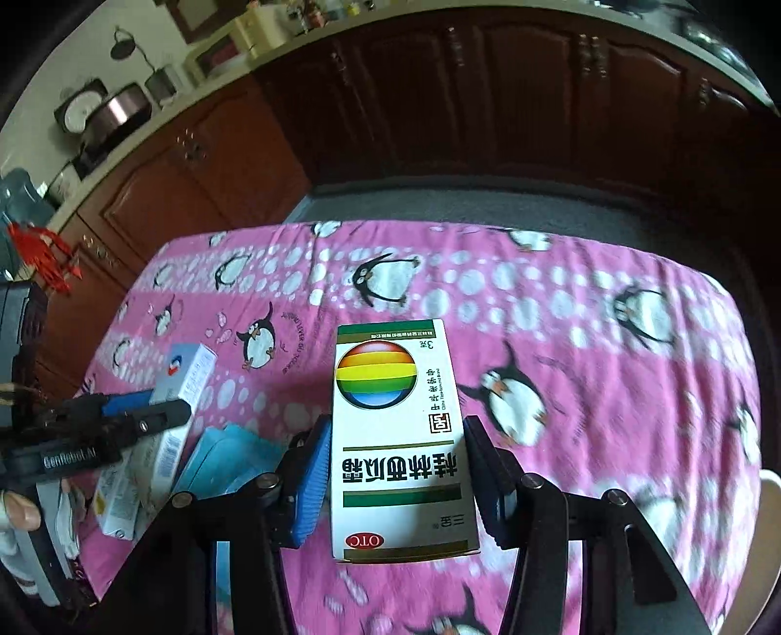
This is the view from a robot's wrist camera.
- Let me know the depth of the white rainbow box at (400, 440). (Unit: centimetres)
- Close to 10.6 centimetres.
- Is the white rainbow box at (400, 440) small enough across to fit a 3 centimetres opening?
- No
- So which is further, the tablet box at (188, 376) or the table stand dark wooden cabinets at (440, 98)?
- I'd go with the table stand dark wooden cabinets.
